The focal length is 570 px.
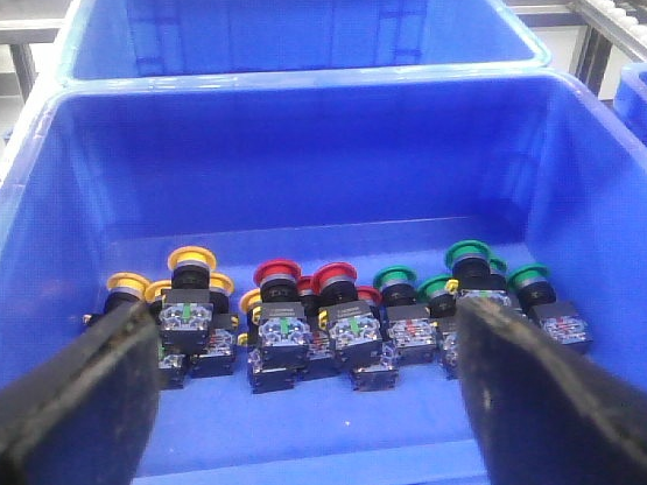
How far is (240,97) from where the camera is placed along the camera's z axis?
1.467ft

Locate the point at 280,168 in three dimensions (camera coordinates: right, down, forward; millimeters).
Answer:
(-38, -66, 501)

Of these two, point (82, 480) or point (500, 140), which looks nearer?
point (82, 480)

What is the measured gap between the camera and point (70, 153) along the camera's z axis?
435mm

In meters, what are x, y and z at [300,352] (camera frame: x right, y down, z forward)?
(-0.017, 0.077, 0.409)

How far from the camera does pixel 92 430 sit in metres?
0.084

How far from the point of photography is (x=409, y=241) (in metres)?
0.551

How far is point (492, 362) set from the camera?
0.099 meters

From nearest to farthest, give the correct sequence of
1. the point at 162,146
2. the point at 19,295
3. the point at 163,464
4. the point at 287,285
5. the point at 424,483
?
the point at 424,483, the point at 19,295, the point at 163,464, the point at 287,285, the point at 162,146

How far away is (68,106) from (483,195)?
37.9 centimetres

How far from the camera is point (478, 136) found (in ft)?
1.674

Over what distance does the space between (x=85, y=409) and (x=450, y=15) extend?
2.326 ft

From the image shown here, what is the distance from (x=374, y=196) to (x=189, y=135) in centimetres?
18.2

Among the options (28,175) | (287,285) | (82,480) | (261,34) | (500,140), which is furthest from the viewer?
(261,34)

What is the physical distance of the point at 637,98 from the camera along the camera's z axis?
1.534 ft

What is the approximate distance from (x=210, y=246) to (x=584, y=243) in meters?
0.320

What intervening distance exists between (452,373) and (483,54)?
356mm

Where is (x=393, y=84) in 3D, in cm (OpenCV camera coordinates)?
(5.7, -12.8, 46.0)

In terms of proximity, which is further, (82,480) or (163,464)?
(163,464)

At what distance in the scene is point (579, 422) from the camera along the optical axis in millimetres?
77

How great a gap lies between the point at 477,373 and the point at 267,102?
381mm

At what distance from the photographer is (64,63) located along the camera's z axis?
46.3cm

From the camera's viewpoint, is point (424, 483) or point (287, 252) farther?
point (287, 252)
